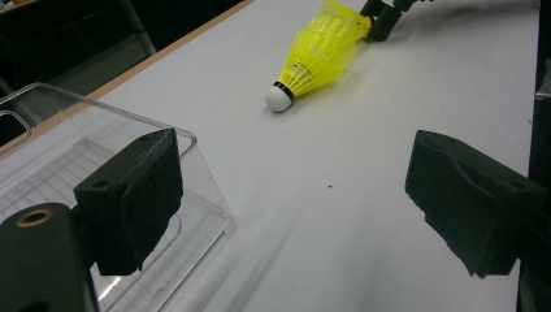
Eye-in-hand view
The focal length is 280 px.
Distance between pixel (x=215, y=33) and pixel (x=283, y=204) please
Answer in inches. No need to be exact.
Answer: 18 in.
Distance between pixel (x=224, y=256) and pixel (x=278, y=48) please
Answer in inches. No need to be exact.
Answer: 13 in.
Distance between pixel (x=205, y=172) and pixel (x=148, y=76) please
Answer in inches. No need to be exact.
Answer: 14 in.
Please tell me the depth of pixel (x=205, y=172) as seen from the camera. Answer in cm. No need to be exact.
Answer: 17 cm.
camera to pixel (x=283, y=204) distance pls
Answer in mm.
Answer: 206 mm.
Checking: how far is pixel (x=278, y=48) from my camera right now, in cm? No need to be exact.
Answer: 42 cm.
